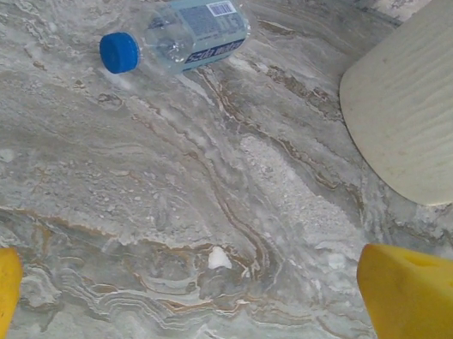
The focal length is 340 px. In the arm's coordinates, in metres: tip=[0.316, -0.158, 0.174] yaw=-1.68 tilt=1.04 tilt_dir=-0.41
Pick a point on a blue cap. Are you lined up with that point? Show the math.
Blue cap: pixel (120, 53)
Where the gripper would land if it went straight down: (77, 302)
Gap right in the image ≈ -0.002 m
Gap up in the image ≈ 0.176 m
Image right, in the arm's axes = (cos(yaw), sin(yaw)) = (cos(-1.68), sin(-1.68)) = (-0.109, -0.994)
Image up, in the arm's axes = (-sin(yaw), cos(yaw)) = (0.994, -0.109)
Move = gap right · image right + gap up · image up = -0.002 · (-0.109, -0.994) + 0.176 · (0.994, -0.109) = (0.175, -0.017) m
Target = tip + move = (0.316, -0.158) + (0.175, -0.017) = (0.491, -0.175) m
Distance to move = √(0.175² + (-0.017)²) = 0.176 m
Lined up (within 0.02 m)? 0.176 ≥ 0.02, so no
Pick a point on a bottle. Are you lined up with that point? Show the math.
Bottle: pixel (177, 36)
Where the gripper would land if it went straight down: (77, 302)
Gap right in the image ≈ 0.039 m
Gap up in the image ≈ 0.200 m
Image right, in the arm's axes = (cos(yaw), sin(yaw)) = (cos(-1.68), sin(-1.68)) = (-0.109, -0.994)
Image up, in the arm's axes = (-sin(yaw), cos(yaw)) = (0.994, -0.109)
Move = gap right · image right + gap up · image up = 0.039 · (-0.109, -0.994) + 0.200 · (0.994, -0.109) = (0.195, -0.061) m
Target = tip + move = (0.316, -0.158) + (0.195, -0.061) = (0.511, -0.219) m
Distance to move = √(0.195² + (-0.061)²) = 0.204 m
Lined up (within 0.02 m)? 0.204 ≥ 0.02, so no
